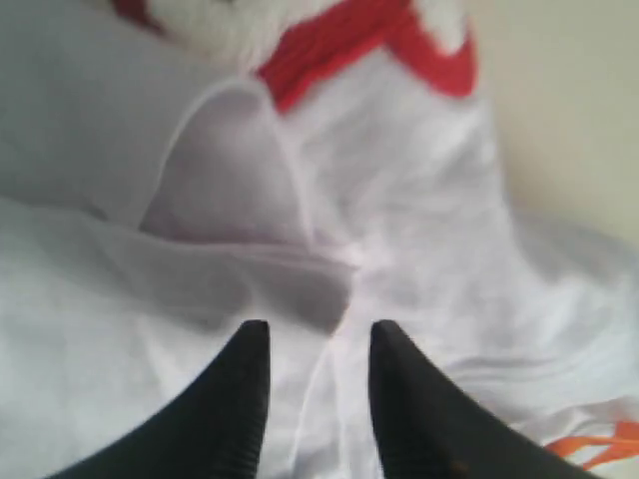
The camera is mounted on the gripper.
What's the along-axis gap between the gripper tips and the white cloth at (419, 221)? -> 0.014 metres
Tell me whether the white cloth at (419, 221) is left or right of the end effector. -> right
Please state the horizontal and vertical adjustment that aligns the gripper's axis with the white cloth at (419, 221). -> 0.024 metres right / 0.031 metres up
